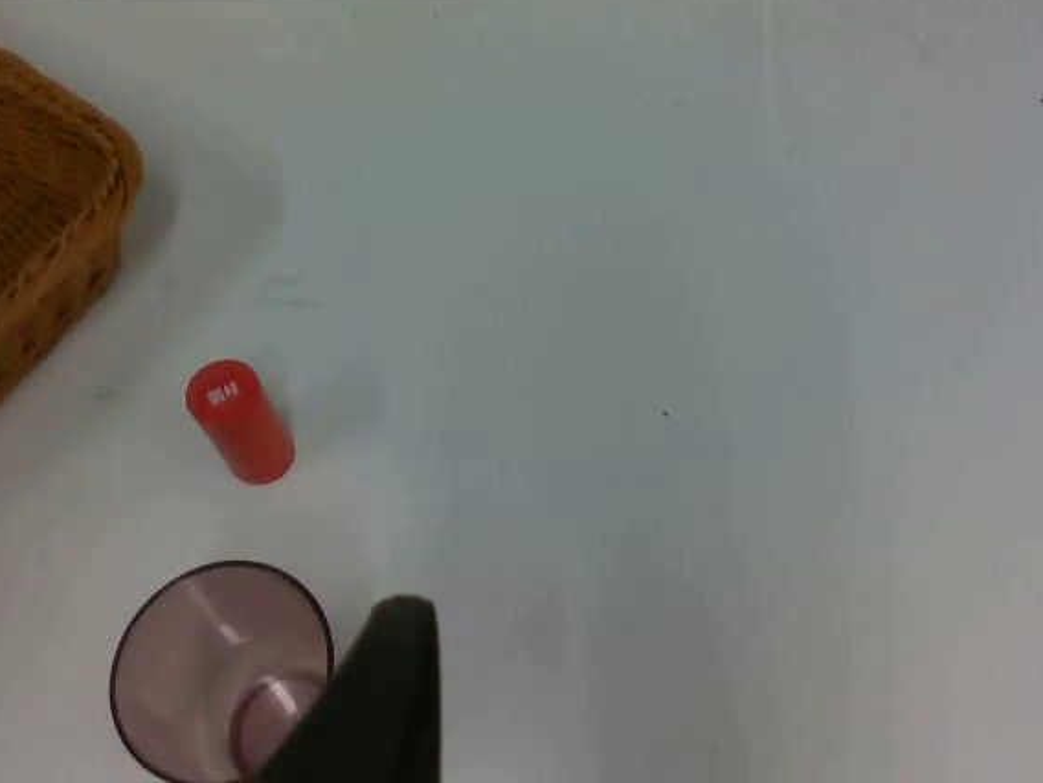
The 3D distance between the small red cylinder near (241, 421) and the translucent pinkish plastic cup near (223, 675) comes to 9.5 cm.
The real-world width of the small red cylinder is close to 2.8 cm.
